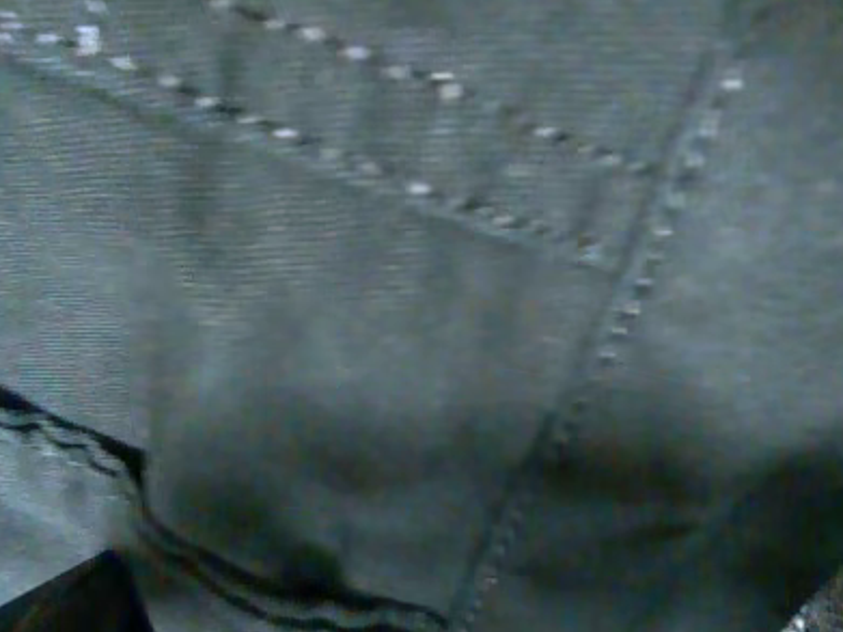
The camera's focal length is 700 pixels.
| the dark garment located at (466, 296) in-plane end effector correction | left by 0.0 cm, up by 4.3 cm |
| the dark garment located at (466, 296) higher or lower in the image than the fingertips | higher |
